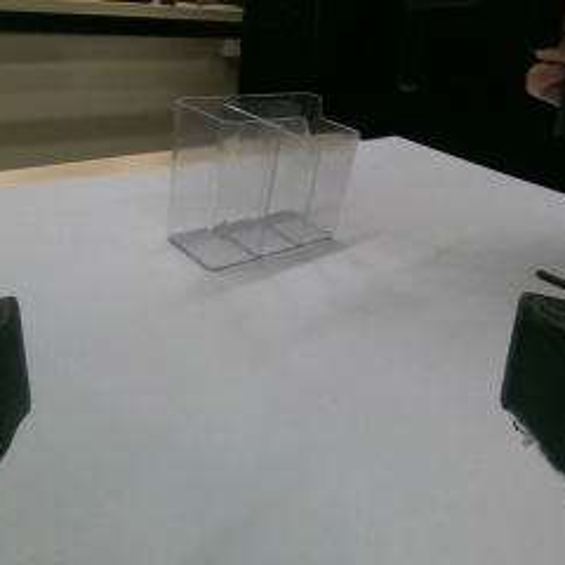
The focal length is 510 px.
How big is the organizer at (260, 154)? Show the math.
Real span ≈ 11.7 cm
Edges: (263, 95), (263, 255)
Apparent span = 255 - 95 = 160 px
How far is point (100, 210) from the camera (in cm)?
40.9
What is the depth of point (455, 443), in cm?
23.5
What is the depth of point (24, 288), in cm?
30.7
